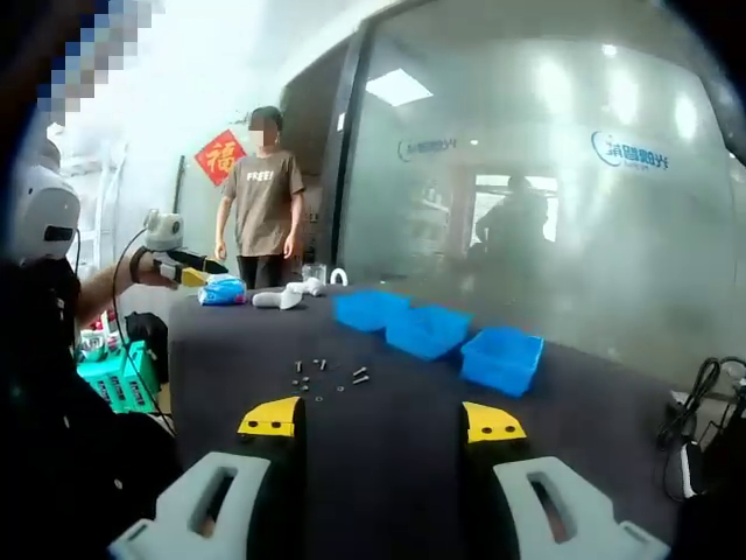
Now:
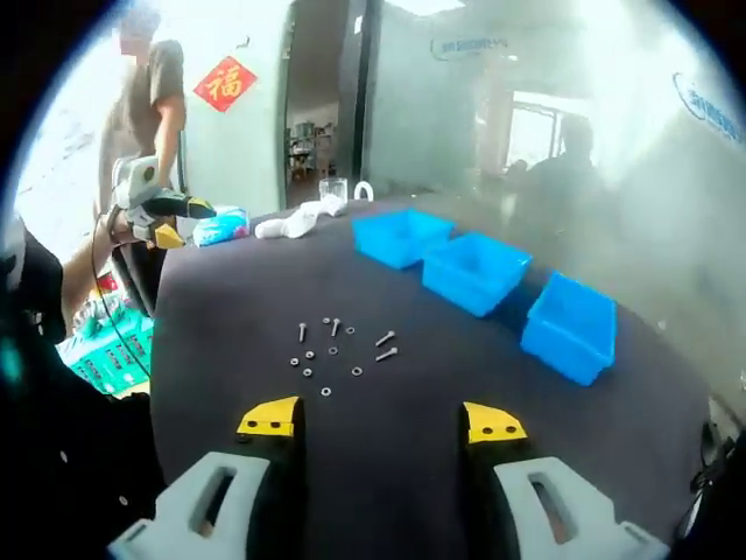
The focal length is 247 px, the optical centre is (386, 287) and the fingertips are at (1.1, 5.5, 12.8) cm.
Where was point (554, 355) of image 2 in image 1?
[490, 378]
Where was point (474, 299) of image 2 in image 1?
[426, 348]
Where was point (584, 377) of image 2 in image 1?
[517, 391]
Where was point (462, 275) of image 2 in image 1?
[416, 332]
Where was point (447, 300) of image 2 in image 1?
[405, 351]
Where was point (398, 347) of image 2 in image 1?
[369, 376]
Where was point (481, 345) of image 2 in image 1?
[433, 378]
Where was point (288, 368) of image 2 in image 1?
[290, 386]
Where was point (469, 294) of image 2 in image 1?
[421, 345]
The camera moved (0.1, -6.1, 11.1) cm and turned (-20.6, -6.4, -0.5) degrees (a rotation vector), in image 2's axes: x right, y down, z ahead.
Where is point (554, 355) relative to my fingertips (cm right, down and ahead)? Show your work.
Same point in image 1: (490, 378)
Lens distortion: noticeable, but triangulation still works here
Corrected for the turn = (490, 378) rotated by (20.6, 6.4, 0.5) degrees = (516, 289)
Disparity in y = 289 - 355 = -66 px
Pixels from centre = 289 - 287 = 2 px
Depth = (focal length × move down - pixels from centre × move ahead) / disparity = (247 × (-6.1) - 2 × 11.1) / (-66) = (-1506.7 - 22.2) / (-66) = -1528.9 / (-66) = 23.2 cm
Right of the camera ≈ 19.5 cm
Down from the camera ≈ 7.9 cm
Offset = (right, down, depth) - fingertips = (19.5, 7.9, 23.2) - (1.1, 5.5, 12.8) = (18.4, 2.4, 10.4) cm
If I closed now, would that point be between the fingertips? no
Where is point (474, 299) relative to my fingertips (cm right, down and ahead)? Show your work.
Same point in image 1: (426, 348)
Lens distortion: small
Corrected for the turn = (426, 348) rotated by (20.6, 6.4, 0.5) degrees = (454, 259)
Disparity in y = 259 - 299 = -40 px
Pixels from centre = 259 - 287 = -28 px
Depth = (focal length × move down - pixels from centre × move ahead) / disparity = (247 × (-6.1) - (-28) × 11.1) / (-40) = (-1506.7 - (-310.8)) / (-40) = -1195.9 / (-40) = 29.9 cm
Right of the camera ≈ 11.2 cm
Down from the camera ≈ 1.5 cm
Offset = (right, down, depth) - fingertips = (11.2, 1.5, 29.9) - (1.1, 5.5, 12.8) = (10.1, -4.0, 17.1) cm
If I closed now, would that point be between the fingertips? no
